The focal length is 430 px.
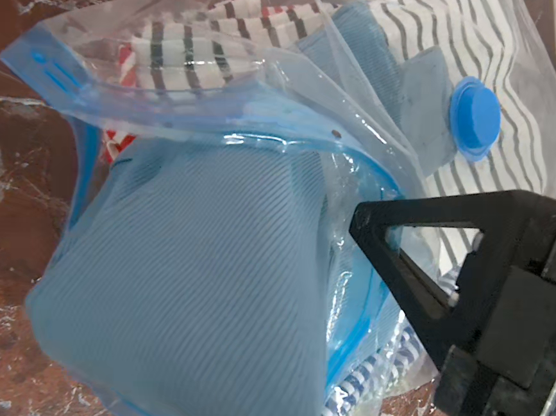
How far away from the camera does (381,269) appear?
0.188 meters

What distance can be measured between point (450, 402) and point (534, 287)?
0.040 metres

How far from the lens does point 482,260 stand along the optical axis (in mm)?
146

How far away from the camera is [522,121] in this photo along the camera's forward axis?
393 mm

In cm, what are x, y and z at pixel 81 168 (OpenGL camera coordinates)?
(-9.8, 1.9, -22.0)

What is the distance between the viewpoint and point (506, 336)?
4.46 inches

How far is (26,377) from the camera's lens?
205 millimetres

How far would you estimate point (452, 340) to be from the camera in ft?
0.497

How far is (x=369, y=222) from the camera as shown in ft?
0.636

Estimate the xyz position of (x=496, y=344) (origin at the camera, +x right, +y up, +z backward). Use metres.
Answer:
(0.060, -0.035, -0.115)

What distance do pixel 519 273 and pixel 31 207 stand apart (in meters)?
0.210

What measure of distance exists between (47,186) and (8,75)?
0.054 metres

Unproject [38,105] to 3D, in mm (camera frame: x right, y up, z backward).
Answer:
(-119, 48, -221)

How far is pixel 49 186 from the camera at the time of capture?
21.9cm

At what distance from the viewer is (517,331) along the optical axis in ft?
0.366
